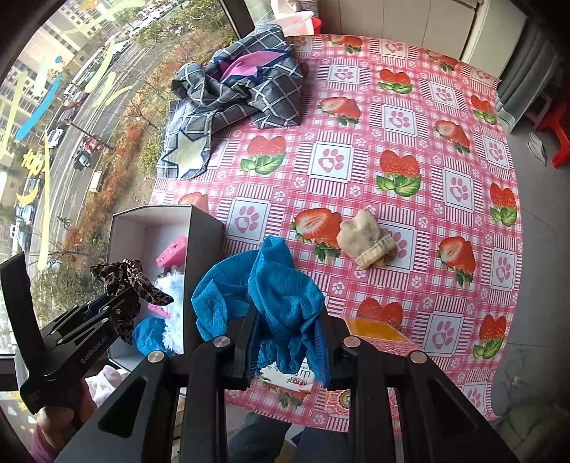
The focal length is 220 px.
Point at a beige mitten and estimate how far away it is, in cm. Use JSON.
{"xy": [367, 242], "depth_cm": 28.6}
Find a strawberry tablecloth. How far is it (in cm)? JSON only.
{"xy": [392, 118], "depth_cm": 34.5}
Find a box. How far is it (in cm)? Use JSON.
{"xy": [202, 228], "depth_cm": 30.9}
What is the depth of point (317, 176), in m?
0.355
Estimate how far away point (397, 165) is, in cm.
33.0
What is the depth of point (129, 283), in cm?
18.9
